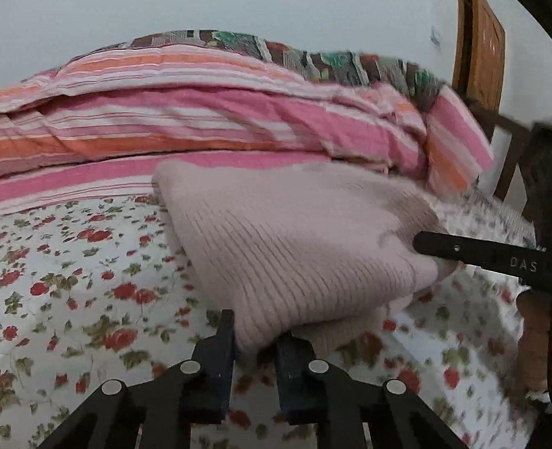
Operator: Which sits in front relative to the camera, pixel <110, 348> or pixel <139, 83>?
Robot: Pixel <110, 348>.
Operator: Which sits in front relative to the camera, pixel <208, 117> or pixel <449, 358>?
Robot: Pixel <449, 358>.
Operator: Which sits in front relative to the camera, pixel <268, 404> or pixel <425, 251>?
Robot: Pixel <268, 404>.
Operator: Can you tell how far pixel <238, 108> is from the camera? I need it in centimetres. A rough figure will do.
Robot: Roughly 39 cm.
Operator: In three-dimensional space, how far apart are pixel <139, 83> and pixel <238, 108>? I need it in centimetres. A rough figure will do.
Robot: Roughly 17 cm.
